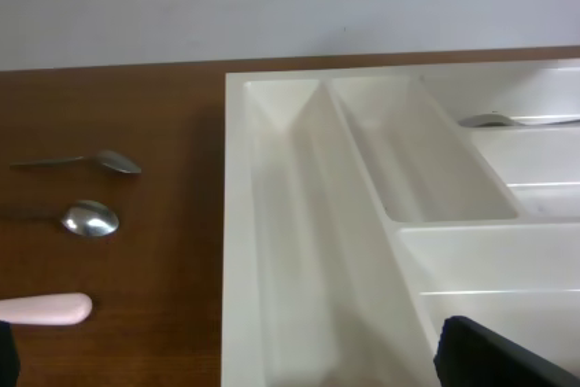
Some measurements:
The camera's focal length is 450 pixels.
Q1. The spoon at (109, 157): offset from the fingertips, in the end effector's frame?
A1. 108 millimetres left, 80 millimetres down and 296 millimetres forward

